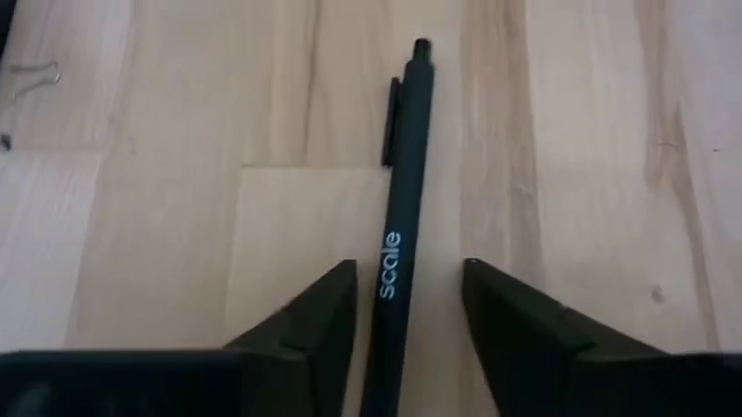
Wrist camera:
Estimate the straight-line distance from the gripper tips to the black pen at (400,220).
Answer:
2.8 cm
